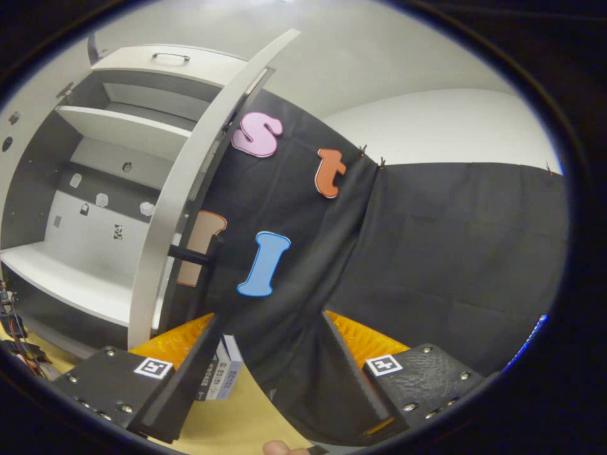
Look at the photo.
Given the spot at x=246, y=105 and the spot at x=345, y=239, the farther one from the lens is the spot at x=345, y=239.
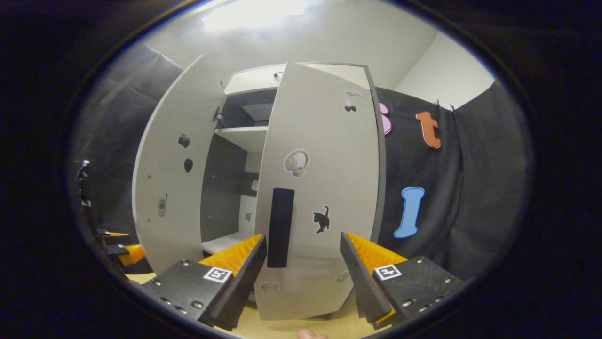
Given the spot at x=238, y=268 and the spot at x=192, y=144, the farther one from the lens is the spot at x=192, y=144.
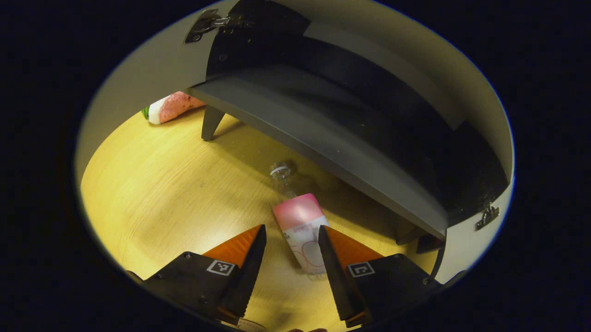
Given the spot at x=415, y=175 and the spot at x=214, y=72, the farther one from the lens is the spot at x=415, y=175.
